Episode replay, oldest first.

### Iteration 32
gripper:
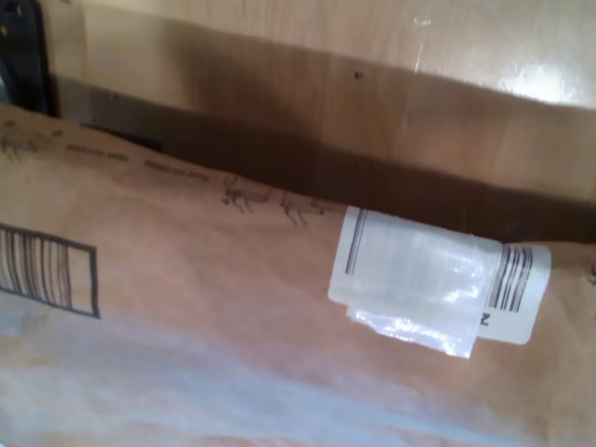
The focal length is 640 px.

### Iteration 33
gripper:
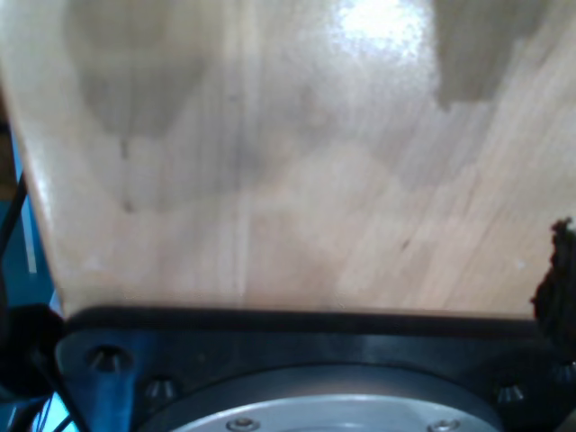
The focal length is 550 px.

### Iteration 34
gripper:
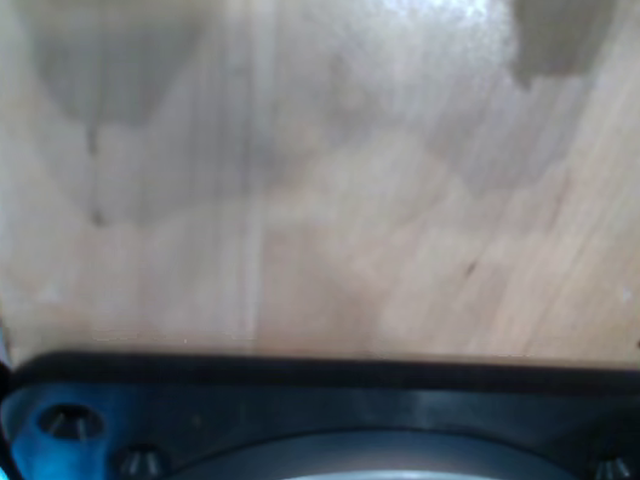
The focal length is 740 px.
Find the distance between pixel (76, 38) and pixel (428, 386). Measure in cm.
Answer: 8.7 cm.
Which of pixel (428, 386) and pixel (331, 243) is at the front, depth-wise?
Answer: Pixel (331, 243).
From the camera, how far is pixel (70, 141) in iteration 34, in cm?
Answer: 10.3 cm.
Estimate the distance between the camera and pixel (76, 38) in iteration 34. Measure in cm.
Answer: 9.3 cm.
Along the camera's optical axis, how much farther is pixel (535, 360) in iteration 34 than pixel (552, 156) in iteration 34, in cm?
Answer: 3.3 cm.
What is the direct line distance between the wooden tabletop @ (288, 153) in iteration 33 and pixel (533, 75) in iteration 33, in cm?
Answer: 4.6 cm.
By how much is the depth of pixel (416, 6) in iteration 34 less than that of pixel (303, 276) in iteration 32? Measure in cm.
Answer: 15.1 cm.
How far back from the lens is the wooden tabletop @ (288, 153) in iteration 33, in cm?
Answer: 10.6 cm.
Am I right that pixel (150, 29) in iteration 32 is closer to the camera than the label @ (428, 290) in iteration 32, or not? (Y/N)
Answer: N.
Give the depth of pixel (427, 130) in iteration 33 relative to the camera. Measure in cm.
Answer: 10.4 cm.
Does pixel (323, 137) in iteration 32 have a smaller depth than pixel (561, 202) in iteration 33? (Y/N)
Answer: N.
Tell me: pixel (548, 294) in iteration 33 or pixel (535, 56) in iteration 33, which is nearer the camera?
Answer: Pixel (535, 56) in iteration 33.
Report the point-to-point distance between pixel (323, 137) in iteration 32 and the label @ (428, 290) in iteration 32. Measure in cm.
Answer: 11.4 cm.
